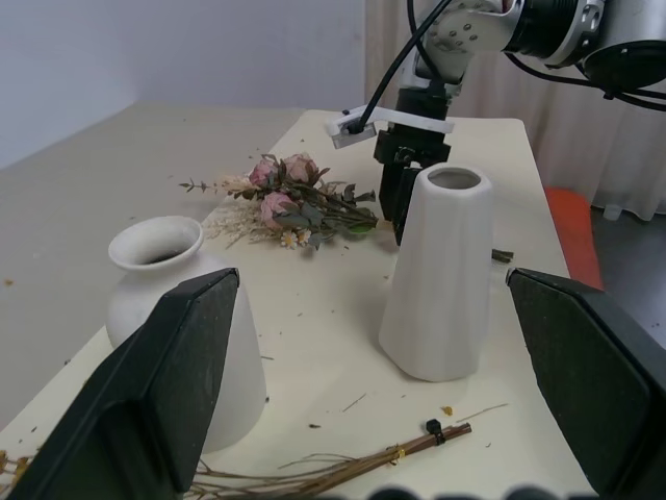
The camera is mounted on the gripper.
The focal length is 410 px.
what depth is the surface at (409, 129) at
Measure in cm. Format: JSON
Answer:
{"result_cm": 37.0}
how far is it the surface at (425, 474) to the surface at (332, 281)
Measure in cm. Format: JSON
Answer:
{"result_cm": 18.5}
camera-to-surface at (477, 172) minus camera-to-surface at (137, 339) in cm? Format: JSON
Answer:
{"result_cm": 17.3}
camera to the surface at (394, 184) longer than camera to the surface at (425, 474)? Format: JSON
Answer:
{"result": true}
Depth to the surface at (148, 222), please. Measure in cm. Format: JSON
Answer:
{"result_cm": 22.1}
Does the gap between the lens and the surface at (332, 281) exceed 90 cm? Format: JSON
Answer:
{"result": false}
